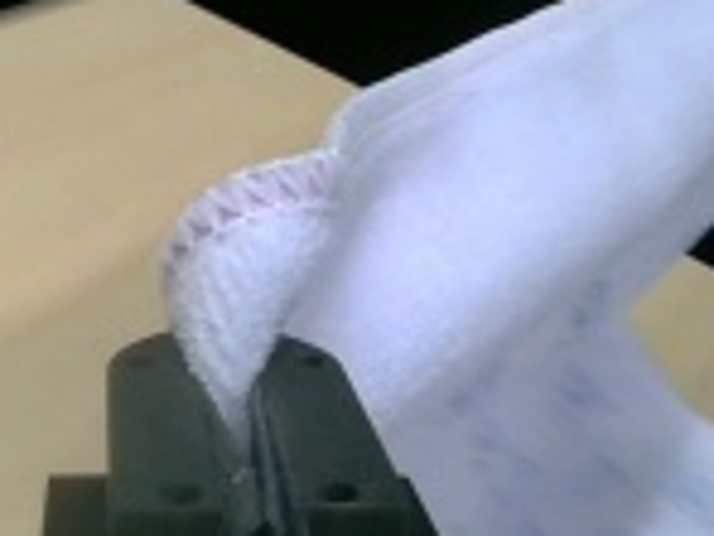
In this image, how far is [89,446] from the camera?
0.350 meters

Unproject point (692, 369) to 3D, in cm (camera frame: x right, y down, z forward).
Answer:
(14.0, 4.5, 49.3)

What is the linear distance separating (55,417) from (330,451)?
29.1 centimetres

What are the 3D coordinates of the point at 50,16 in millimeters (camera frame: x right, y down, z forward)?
(-176, -146, 596)

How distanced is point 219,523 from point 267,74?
1.807ft

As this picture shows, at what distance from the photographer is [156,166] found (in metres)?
0.503

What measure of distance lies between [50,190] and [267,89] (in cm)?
17.1

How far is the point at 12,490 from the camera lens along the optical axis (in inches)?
12.75

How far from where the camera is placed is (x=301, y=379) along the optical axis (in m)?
0.102

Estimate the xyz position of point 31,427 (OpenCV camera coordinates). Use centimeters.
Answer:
(-11.2, 5.5, 34.8)

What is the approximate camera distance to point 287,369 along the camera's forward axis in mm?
105

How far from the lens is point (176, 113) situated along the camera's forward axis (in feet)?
1.806

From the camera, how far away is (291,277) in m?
0.116

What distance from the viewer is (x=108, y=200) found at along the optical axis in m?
0.470

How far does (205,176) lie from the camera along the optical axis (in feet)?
1.675
